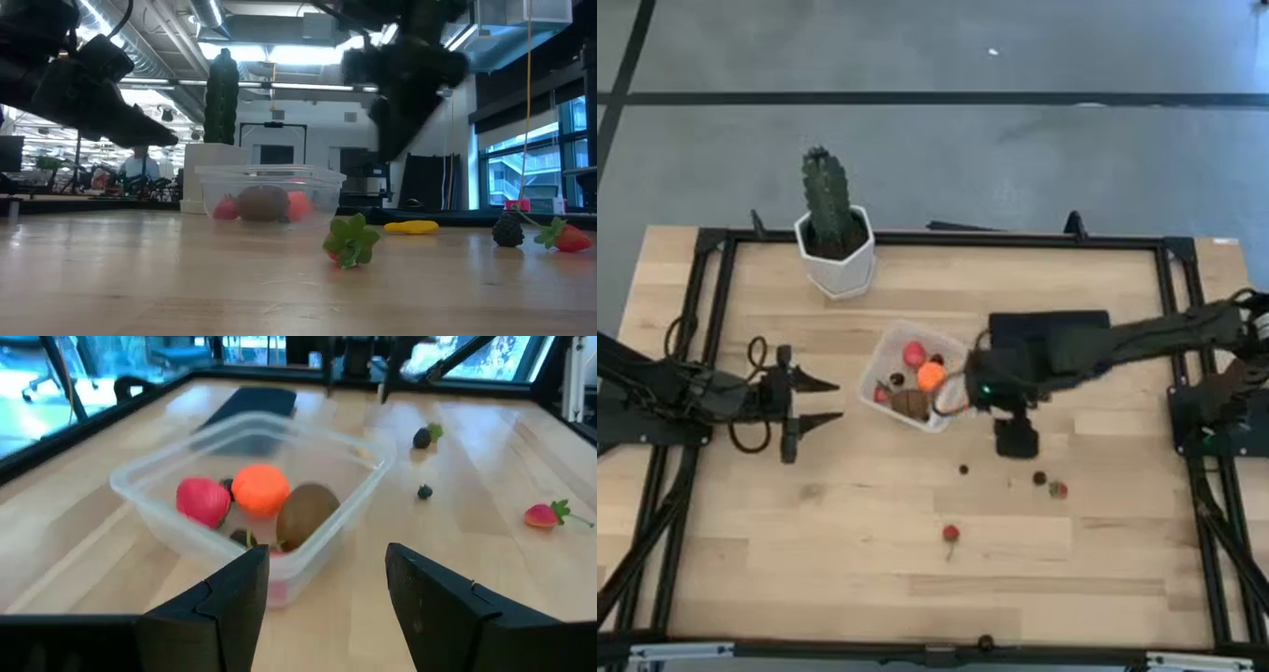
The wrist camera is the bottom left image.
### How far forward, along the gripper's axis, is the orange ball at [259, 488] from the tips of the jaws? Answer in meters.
0.153 m along the approach axis.

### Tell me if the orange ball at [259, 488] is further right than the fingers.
no

